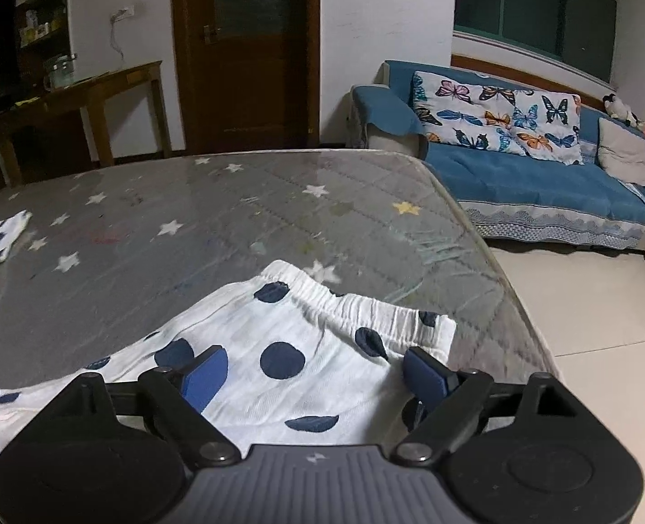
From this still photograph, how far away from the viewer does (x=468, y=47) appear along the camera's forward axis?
1910 millimetres

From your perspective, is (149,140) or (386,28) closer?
(386,28)

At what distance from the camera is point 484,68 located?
74.81 inches

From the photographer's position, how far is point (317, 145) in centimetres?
201.7

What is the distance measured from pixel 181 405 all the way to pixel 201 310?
103 millimetres

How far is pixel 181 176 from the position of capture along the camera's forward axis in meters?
0.330

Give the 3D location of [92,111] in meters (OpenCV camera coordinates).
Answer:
(-1.004, -0.674, 1.109)

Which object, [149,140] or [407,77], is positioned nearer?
[407,77]

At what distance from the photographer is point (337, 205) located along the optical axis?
27.5cm

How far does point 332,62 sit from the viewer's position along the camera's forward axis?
170.9 centimetres

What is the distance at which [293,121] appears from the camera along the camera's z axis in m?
2.114

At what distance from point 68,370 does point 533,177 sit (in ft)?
5.243

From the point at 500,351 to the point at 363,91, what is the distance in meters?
1.575

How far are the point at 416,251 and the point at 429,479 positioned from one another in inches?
7.37

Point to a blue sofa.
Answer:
(528, 185)

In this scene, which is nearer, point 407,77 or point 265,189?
point 265,189

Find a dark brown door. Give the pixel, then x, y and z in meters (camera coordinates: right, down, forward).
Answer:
(248, 49), at (-0.471, -1.380, 1.825)

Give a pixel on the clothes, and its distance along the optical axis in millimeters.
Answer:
[293, 334], 162 millimeters

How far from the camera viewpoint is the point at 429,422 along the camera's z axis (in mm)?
66

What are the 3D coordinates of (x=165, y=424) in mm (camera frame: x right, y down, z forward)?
(-35, 36, 63)

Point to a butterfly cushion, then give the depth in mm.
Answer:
(496, 117), 1557 mm

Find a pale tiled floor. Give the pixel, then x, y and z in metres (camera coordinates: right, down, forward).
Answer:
[596, 321], at (1.127, 0.230, 1.021)
